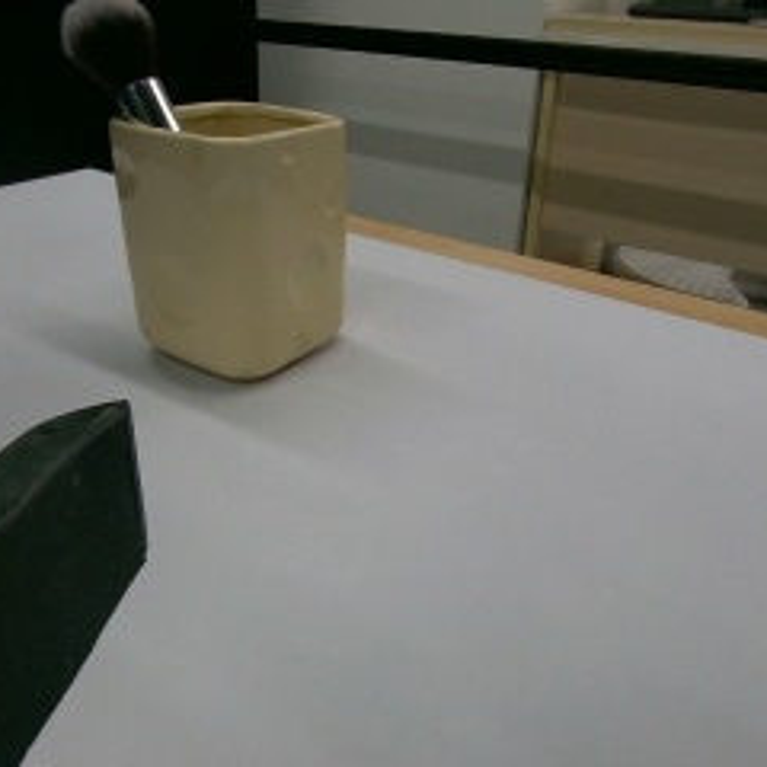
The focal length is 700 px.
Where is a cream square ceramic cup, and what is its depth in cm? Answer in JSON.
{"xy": [228, 238], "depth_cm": 27.8}
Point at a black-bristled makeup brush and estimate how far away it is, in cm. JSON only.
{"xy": [113, 52], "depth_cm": 28.1}
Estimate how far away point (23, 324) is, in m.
0.364
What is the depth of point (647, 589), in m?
0.215
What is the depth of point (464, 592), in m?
0.212
